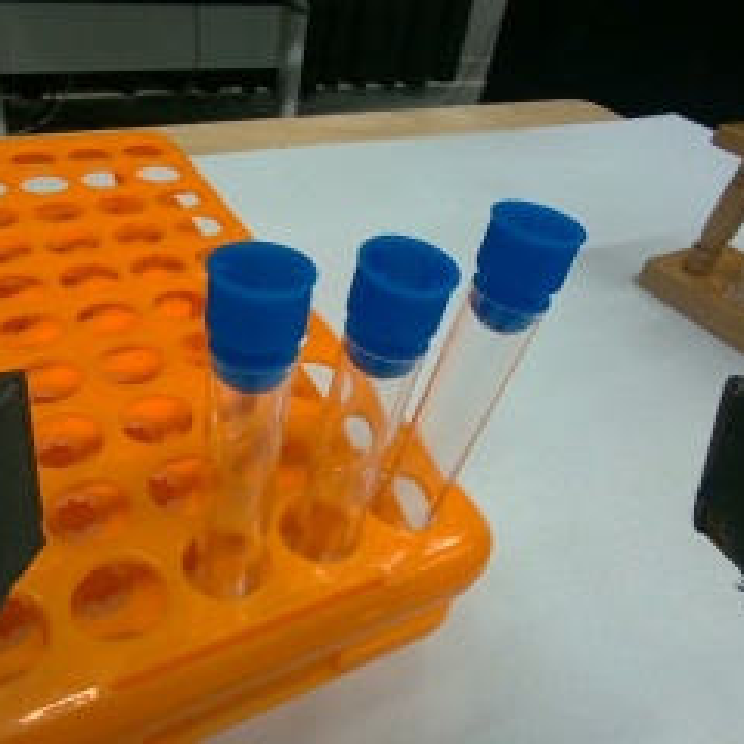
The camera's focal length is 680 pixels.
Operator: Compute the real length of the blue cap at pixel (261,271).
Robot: around 2.2 cm
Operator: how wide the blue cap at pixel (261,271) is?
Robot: around 1.4 cm
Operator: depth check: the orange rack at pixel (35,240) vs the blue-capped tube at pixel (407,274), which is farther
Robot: the orange rack
